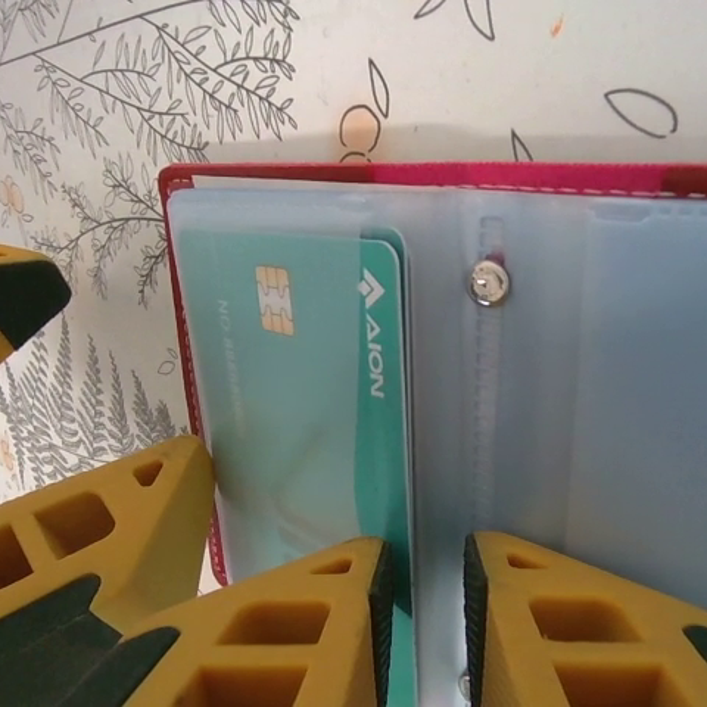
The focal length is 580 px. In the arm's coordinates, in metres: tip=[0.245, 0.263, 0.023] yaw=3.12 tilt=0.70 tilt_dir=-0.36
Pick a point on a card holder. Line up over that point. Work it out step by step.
Card holder: at (542, 180)
Where the gripper would land: (436, 558)
Error right in the image: about 0.014 m
Error up in the image: about 0.059 m
Image right, in the arm's axes = (cos(yaw), sin(yaw)) = (cos(3.12), sin(3.12)) = (-1.000, 0.022)
Image up, in the arm's axes = (-sin(yaw), cos(yaw)) = (-0.022, -1.000)
Move = error right * image right + error up * image up = 0.014 * (-1.000, 0.022) + 0.059 * (-0.022, -1.000) = (-0.015, -0.059) m
Goal = tip + move = (0.245, 0.263) + (-0.015, -0.059) = (0.230, 0.204) m
Length of the move = sqrt((-0.015)^2 + (-0.059)^2) = 0.061 m
Lined up before the move (within 0.02 m)? 0.061 >= 0.02, so no
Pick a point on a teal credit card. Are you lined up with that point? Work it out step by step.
Teal credit card: at (321, 427)
Where the gripper would land: (436, 558)
Error right in the image: about -0.019 m
Error up in the image: about 0.020 m
Image right, in the arm's axes = (cos(yaw), sin(yaw)) = (cos(3.12), sin(3.12)) = (-1.000, 0.022)
Image up, in the arm's axes = (-sin(yaw), cos(yaw)) = (-0.022, -1.000)
Move = error right * image right + error up * image up = -0.019 * (-1.000, 0.022) + 0.020 * (-0.022, -1.000) = (0.019, -0.020) m
Goal = tip + move = (0.245, 0.263) + (0.019, -0.020) = (0.264, 0.243) m
Length of the move = sqrt(0.019^2 + (-0.020)^2) = 0.028 m
Lined up (within 0.02 m)? 0.028 >= 0.02, so no
